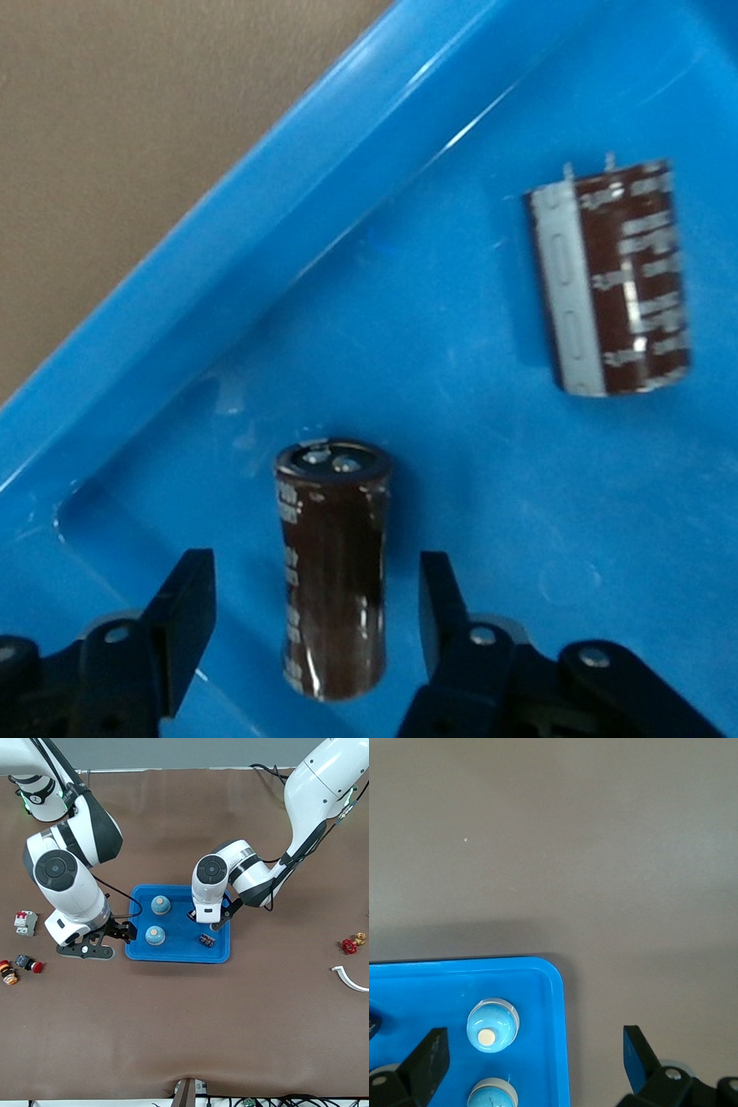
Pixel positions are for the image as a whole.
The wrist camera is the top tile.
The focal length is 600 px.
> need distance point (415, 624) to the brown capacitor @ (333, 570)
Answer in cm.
5.3 cm
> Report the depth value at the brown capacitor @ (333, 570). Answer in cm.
13.8 cm
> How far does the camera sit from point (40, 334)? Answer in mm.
163 mm
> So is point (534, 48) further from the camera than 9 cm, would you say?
Yes
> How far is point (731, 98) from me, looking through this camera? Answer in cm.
13.7 cm
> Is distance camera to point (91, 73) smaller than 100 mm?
No
